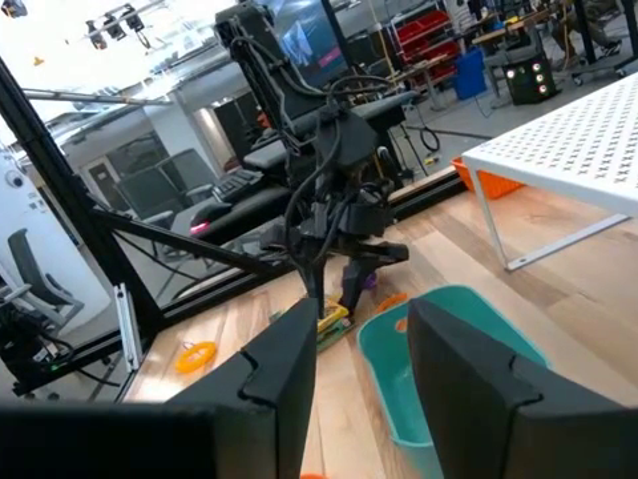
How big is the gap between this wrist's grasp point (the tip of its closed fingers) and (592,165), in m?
0.244

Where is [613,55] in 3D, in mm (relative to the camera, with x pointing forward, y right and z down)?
(4216, 2901, -1814)

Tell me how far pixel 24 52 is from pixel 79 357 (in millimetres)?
4106

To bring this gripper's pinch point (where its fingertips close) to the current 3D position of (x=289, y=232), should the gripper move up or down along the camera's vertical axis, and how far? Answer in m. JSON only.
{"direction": "up", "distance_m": 0.028}

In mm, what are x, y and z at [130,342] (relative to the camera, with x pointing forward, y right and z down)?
(680, -296, 162)

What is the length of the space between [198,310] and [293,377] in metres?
0.732

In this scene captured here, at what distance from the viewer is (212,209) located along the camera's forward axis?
1166 mm

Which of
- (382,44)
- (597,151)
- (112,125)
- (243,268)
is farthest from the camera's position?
(382,44)

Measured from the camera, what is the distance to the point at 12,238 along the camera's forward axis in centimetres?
311.3

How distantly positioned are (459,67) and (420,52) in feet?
1.593

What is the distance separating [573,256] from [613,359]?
158 mm

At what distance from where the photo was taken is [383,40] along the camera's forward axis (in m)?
4.796

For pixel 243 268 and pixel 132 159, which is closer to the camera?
pixel 243 268

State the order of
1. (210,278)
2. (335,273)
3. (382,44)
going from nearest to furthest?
1. (335,273)
2. (210,278)
3. (382,44)

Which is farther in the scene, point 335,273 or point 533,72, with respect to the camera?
point 533,72

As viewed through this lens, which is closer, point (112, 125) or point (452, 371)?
point (452, 371)

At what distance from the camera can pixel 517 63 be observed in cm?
437.0

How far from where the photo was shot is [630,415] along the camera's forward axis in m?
0.039

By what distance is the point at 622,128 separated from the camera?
312 millimetres

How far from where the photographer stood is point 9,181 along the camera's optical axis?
11.107 ft

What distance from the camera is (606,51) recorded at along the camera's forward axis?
4.308m

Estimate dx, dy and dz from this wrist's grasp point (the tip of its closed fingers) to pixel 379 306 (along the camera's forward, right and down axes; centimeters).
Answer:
(40.5, 6.0, 6.0)

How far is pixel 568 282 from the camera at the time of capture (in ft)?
1.321

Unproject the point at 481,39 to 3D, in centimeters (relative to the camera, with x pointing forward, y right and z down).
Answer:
(465.6, 176.1, -216.2)

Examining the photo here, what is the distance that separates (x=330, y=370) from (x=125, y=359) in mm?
391

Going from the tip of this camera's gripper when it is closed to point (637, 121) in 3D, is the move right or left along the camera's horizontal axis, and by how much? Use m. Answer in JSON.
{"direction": "right", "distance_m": 0.220}

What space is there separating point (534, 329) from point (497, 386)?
34.8cm
